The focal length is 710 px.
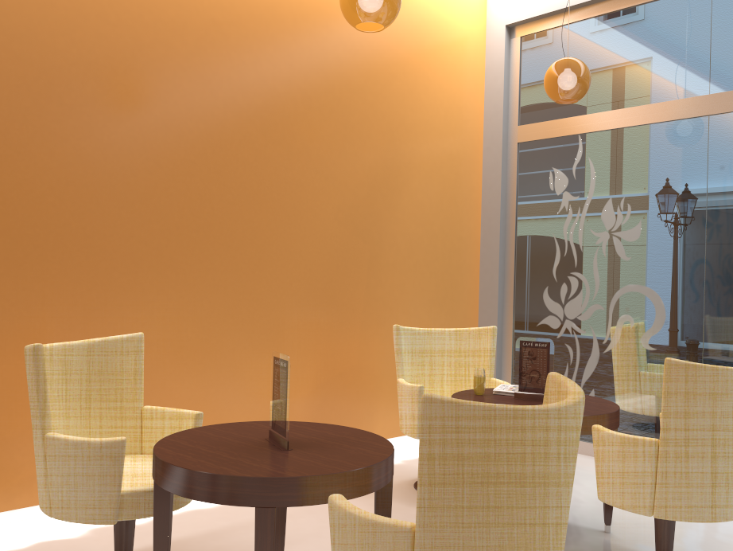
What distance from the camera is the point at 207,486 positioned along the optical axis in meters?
2.19

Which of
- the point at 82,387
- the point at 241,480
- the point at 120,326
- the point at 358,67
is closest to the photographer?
the point at 241,480

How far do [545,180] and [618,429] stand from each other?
6.68 ft

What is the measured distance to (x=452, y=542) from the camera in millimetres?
1752

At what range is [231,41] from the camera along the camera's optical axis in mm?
4350

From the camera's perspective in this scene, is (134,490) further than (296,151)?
No

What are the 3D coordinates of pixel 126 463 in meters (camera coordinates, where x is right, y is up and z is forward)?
(-1.06, -0.82, 3.08)

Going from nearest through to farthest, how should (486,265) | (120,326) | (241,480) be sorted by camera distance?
(241,480) → (120,326) → (486,265)

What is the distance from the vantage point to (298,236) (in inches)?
186

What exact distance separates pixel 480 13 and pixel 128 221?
3737mm

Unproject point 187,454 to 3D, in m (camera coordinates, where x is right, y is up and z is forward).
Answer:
(-0.62, -0.61, 2.42)

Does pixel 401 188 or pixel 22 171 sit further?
pixel 401 188

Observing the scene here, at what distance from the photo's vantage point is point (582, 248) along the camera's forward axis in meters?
5.54

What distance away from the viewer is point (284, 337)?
4665mm

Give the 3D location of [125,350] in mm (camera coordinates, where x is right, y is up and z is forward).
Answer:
(-1131, -352, 3289)

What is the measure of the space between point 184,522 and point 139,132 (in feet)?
7.00

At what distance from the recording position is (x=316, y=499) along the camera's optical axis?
221 centimetres

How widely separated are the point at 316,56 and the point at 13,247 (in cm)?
237

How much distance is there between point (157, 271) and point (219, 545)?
1.55 m

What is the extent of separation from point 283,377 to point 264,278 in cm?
203

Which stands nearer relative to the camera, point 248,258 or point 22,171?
point 22,171

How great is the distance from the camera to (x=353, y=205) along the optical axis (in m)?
5.08

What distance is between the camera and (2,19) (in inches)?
135
